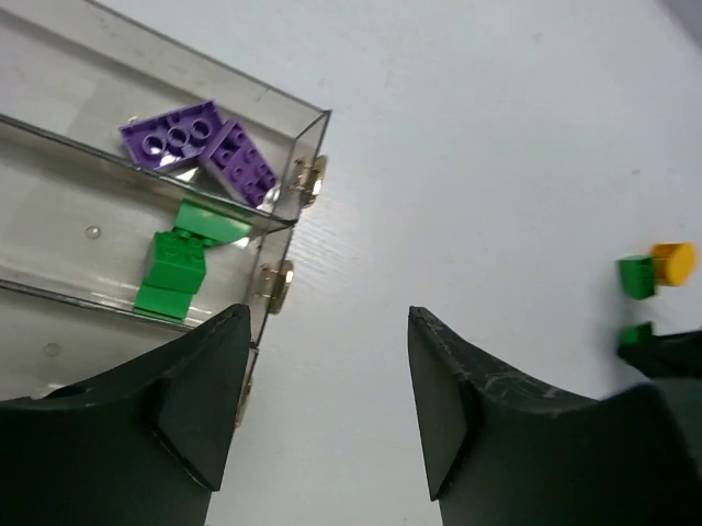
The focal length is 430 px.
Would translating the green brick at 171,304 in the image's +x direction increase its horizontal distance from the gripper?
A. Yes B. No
B
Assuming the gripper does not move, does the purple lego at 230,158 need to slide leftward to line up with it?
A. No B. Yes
A
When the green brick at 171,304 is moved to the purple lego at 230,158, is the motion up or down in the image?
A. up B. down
A
